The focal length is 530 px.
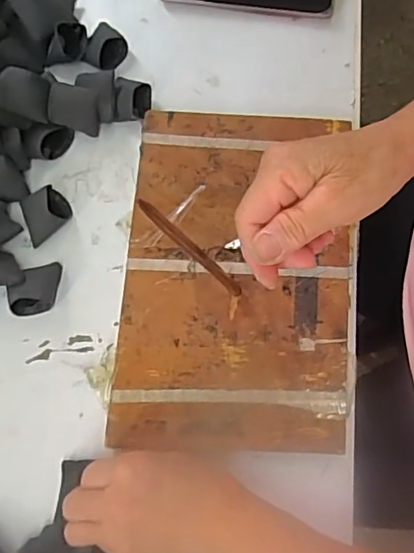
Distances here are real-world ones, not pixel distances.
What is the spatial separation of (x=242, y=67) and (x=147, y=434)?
32.4cm

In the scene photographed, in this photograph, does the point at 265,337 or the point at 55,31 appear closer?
the point at 265,337

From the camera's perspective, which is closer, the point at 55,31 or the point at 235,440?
the point at 235,440

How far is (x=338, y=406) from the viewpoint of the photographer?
399 millimetres

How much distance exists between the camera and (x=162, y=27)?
19.60 inches

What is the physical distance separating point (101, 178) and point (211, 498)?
27.5 cm

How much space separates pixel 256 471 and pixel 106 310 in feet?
0.57

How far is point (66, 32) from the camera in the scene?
19.02 inches

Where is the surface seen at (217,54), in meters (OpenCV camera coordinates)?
(0.014, -0.205, 0.486)

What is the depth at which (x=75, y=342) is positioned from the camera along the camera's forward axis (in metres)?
0.46

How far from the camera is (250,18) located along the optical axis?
1.579 ft

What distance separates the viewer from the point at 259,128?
452mm

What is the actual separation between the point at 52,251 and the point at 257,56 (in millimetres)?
249

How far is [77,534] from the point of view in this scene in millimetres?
377

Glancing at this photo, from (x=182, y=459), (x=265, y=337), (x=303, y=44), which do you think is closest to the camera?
(x=182, y=459)

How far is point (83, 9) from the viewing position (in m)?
0.52

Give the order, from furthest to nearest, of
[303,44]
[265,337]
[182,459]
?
[303,44]
[265,337]
[182,459]

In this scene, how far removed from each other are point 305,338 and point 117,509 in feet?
0.56

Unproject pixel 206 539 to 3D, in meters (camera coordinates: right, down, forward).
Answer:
(0.004, 0.162, 0.348)

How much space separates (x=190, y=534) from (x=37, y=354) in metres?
0.19

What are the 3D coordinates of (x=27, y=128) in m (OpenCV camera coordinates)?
(-0.142, -0.125, 0.478)

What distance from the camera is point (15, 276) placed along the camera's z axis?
454 millimetres

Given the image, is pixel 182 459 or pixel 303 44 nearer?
pixel 182 459
